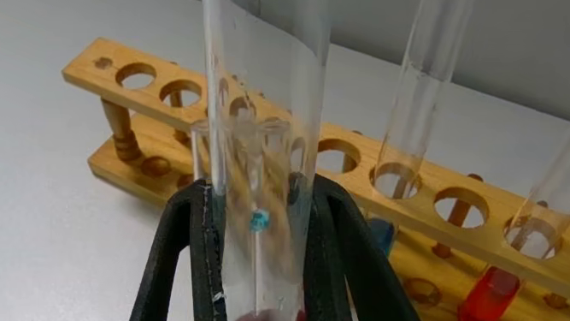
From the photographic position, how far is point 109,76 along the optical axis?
0.297 meters

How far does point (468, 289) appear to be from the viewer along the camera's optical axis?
301mm

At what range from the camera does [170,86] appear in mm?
295

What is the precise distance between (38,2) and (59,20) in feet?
0.144

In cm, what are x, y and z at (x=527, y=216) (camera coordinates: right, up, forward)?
(9.1, -2.2, 22.3)

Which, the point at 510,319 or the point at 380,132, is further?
the point at 380,132

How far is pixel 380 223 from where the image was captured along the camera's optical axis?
279 millimetres

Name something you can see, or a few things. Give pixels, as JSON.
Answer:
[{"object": "emptied clear glass tube", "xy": [259, 121]}]

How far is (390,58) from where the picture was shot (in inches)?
18.65

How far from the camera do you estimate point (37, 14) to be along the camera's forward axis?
19.86 inches

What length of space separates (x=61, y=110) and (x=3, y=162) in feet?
0.207

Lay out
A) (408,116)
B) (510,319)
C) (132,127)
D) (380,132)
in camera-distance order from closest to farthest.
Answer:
(408,116)
(510,319)
(132,127)
(380,132)

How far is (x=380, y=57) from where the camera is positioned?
47.7 cm

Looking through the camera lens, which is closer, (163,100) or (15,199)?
(163,100)

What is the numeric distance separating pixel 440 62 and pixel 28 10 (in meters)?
0.438

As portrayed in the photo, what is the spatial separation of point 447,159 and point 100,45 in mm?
235

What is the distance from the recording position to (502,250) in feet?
0.762

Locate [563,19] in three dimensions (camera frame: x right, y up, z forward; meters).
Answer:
(0.176, 0.088, 0.392)
